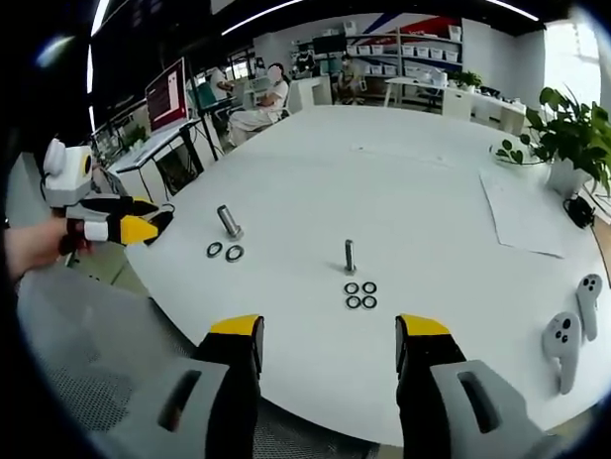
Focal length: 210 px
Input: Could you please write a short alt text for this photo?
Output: A wide-angle view over a white table with bolts and rings on it, with gripper jaws in the foreground and an office-like room behind.
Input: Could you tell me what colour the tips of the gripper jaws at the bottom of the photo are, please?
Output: Yellow and black
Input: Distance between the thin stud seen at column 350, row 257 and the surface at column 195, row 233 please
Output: about 33.4 centimeters
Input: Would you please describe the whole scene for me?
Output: A white table holds two upright metal bolts with small dark rings beside them, along with a sheet of paper, two white controllers and a leafy plant towards the right. Two gripper jaws reach in from the bottom, and a person's hand holds another gripper device at the left. In the background are people, a monitor, desks and shelves with containers.
